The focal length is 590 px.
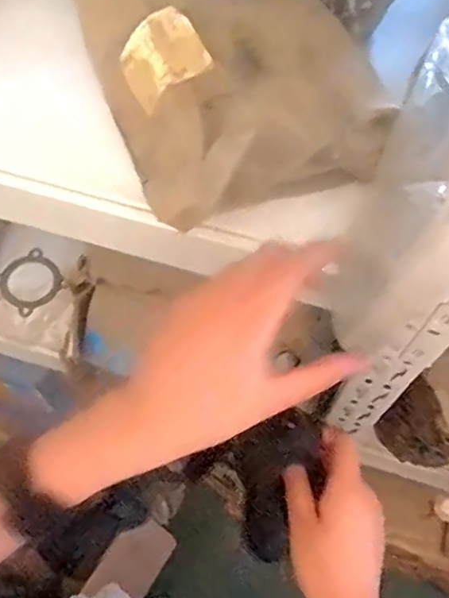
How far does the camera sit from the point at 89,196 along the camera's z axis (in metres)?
0.428

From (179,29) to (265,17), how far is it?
6.0 cm

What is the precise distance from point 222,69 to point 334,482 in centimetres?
27.4

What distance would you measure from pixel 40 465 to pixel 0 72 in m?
0.307

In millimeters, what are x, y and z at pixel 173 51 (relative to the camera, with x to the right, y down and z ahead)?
(-32, -156, 395)

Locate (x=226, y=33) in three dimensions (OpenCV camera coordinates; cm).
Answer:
(0.1, -16.9, 40.2)

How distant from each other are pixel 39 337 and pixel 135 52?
1.524ft

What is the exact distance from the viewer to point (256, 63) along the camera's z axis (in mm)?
394

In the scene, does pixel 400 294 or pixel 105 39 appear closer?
pixel 400 294

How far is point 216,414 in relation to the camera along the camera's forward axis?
0.298 meters

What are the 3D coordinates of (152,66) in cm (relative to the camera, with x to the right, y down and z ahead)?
(-4.6, -14.8, 39.9)

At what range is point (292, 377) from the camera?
306 mm

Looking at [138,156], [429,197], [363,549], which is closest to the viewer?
[429,197]

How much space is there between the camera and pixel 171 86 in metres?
0.388

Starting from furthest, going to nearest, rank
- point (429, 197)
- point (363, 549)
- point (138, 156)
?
point (138, 156), point (363, 549), point (429, 197)

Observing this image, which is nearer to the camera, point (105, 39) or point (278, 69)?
point (278, 69)

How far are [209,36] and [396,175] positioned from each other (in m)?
0.153

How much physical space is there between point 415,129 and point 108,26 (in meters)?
0.225

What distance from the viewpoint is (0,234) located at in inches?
31.75

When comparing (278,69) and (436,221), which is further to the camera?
(278,69)

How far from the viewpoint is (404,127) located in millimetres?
371

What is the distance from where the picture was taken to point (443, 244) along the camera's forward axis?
34.3 cm

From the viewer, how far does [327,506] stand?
0.372 metres
